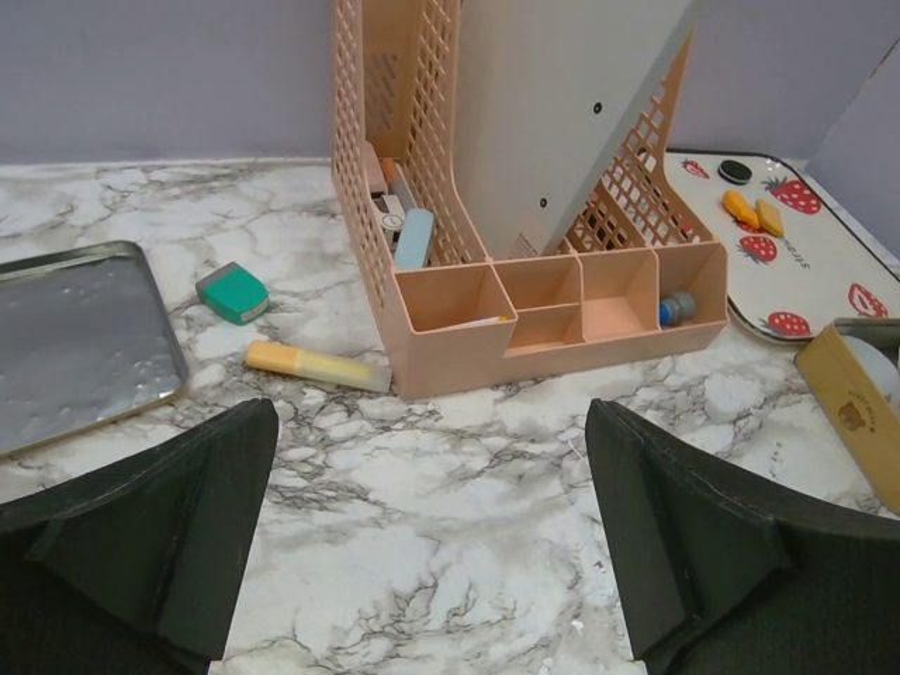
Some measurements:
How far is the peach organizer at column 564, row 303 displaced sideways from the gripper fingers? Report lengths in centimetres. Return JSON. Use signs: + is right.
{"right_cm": 11}
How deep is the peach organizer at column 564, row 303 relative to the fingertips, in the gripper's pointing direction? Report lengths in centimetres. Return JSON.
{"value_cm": 27}
